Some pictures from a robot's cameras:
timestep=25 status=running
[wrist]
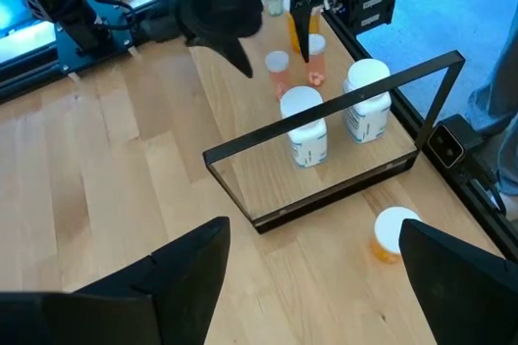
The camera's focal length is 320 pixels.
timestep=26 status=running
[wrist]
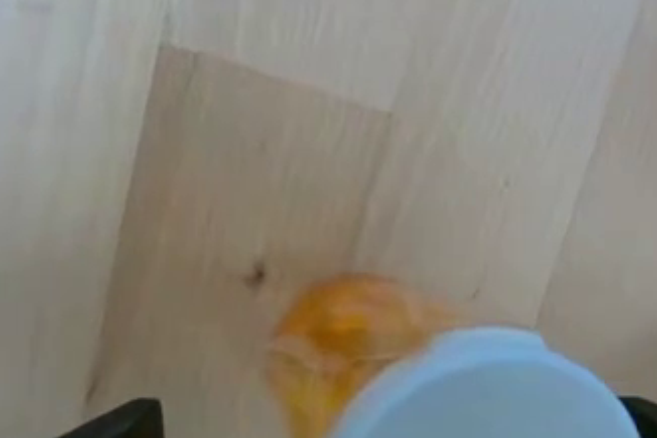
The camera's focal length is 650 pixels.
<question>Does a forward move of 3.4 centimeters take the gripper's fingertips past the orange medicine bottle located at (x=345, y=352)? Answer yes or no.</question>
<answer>Yes.</answer>
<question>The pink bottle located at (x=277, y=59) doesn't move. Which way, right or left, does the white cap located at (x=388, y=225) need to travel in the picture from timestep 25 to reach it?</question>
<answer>Left.</answer>
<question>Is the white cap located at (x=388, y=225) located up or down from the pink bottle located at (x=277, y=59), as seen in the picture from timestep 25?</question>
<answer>Down.</answer>
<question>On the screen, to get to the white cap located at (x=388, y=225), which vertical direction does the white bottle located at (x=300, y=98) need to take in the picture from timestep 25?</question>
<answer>Down.</answer>
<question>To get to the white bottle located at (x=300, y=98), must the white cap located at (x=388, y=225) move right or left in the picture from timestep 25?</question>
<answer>Left.</answer>
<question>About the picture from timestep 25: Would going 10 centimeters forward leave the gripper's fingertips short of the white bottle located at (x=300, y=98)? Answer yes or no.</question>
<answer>Yes.</answer>
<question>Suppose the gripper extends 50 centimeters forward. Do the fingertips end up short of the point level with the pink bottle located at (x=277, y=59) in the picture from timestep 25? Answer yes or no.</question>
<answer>No.</answer>
